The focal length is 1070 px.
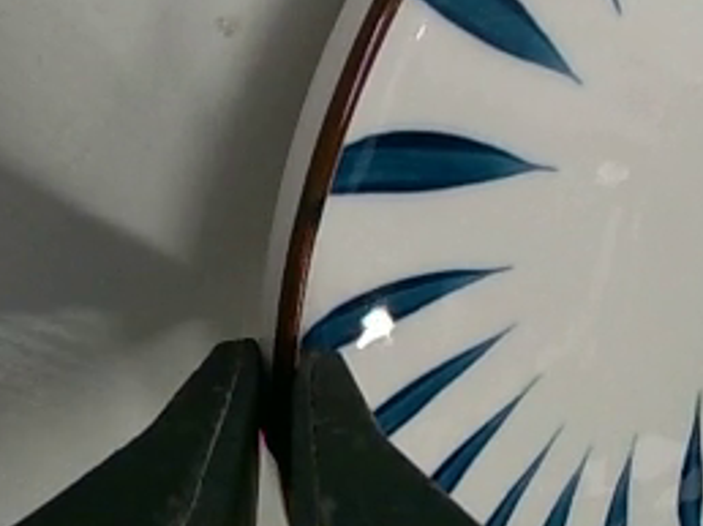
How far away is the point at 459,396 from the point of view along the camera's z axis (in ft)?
0.57

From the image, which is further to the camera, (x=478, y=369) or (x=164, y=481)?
(x=478, y=369)

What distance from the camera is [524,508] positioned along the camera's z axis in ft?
0.67

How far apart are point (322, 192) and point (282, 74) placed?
1.7cm

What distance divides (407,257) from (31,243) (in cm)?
5.2

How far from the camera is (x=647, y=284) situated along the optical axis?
19.4 cm

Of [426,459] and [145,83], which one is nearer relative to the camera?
[145,83]

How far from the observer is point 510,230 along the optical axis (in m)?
0.16

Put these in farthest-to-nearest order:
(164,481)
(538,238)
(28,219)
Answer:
1. (538,238)
2. (28,219)
3. (164,481)

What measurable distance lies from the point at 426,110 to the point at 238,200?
28mm

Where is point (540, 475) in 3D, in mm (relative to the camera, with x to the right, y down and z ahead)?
(36, 40, 203)

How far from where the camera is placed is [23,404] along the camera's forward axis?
0.452 feet

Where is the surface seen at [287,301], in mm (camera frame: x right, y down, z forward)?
(-8, 5, 134)

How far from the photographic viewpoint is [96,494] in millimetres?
91

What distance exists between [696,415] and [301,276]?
0.13 meters

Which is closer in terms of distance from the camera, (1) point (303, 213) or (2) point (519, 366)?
(1) point (303, 213)

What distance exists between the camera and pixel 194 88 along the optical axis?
12.7 centimetres

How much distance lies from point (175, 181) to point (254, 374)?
0.086 ft

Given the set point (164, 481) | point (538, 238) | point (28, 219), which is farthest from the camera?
point (538, 238)

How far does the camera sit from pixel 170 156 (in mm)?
130

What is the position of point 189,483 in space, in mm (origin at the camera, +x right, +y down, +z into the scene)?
(-14, 20, 95)

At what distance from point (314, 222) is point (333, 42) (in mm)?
22

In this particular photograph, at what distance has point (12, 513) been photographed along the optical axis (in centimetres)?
14.8
